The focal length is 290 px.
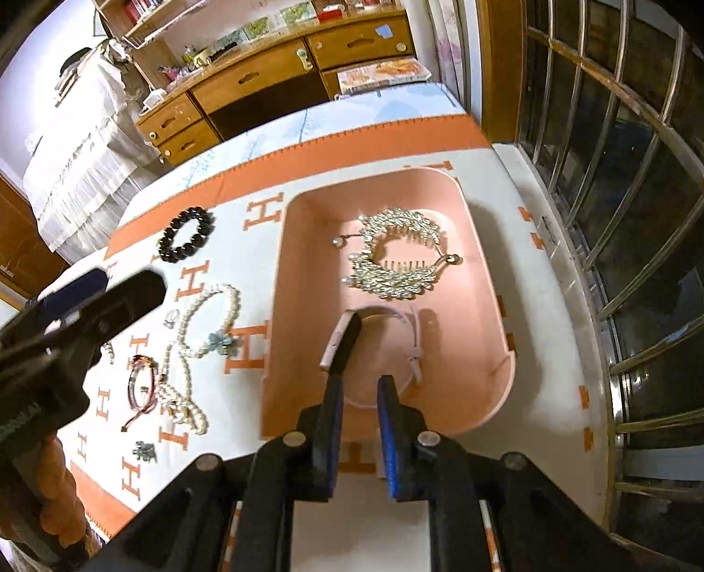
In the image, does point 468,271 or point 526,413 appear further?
point 468,271

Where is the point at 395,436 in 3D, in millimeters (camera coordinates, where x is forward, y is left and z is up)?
(77, -13, -45)

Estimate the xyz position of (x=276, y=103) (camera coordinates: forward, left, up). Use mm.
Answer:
(934, 297, 724)

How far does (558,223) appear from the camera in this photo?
56.6cm

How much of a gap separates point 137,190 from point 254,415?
148.1 cm

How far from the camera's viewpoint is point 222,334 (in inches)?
8.91

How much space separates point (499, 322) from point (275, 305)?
127 millimetres

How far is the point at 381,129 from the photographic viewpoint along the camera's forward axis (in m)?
0.309

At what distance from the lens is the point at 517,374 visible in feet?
0.502

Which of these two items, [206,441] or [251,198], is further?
[251,198]

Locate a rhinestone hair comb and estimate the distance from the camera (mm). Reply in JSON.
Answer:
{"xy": [396, 254], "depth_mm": 212}

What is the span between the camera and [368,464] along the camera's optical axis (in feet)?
0.503

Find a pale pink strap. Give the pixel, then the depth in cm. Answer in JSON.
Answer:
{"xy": [417, 343], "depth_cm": 17.7}

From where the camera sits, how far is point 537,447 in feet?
0.416

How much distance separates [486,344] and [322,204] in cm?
16.0

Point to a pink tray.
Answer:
[475,249]

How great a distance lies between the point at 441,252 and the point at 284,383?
14.1 cm

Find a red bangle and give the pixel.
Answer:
(141, 385)

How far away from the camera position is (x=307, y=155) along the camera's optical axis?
320 millimetres

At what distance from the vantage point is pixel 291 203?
21.0cm

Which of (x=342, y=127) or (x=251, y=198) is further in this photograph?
(x=342, y=127)
